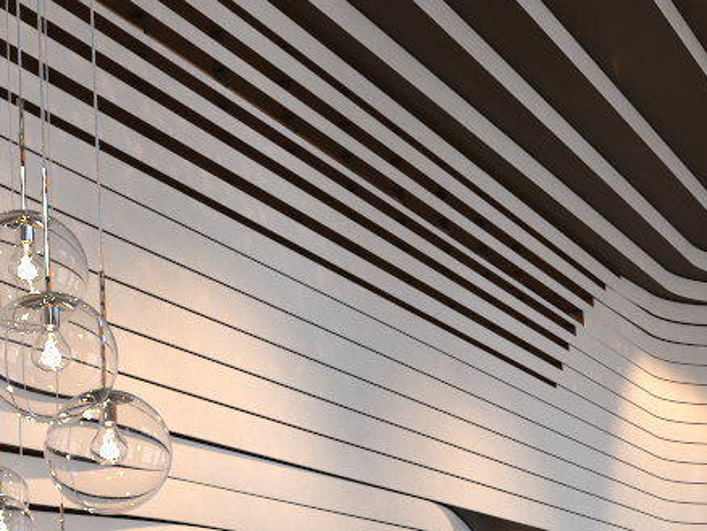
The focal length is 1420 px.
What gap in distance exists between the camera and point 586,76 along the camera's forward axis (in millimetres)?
9188

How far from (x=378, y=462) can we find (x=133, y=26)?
7.99 feet

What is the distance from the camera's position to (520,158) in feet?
31.7

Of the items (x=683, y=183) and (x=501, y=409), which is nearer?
(x=501, y=409)

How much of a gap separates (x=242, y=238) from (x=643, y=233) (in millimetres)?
5661

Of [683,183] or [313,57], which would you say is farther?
[683,183]

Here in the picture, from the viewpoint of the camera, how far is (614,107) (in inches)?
379

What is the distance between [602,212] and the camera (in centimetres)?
1096

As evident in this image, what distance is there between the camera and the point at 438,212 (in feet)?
28.7

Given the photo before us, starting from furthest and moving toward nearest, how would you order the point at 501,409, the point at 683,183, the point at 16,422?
1. the point at 683,183
2. the point at 501,409
3. the point at 16,422

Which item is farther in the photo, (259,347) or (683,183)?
(683,183)

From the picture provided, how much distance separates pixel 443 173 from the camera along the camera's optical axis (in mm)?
8873

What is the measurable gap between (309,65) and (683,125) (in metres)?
3.74

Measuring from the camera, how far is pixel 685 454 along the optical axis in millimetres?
12247

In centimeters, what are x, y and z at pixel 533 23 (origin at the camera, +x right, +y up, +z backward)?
(104, 136, -853)

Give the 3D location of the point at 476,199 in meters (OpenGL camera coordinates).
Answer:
(0.79, 0.41, -9.29)

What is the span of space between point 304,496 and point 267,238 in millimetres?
1193

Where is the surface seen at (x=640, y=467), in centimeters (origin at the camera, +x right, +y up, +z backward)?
(232, -160, -1136)

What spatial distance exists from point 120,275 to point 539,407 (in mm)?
4509

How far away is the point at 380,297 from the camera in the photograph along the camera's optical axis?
766 cm

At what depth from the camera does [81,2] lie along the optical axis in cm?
590

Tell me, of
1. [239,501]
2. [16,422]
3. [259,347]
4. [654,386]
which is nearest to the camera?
[16,422]

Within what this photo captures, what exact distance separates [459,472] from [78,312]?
647 cm
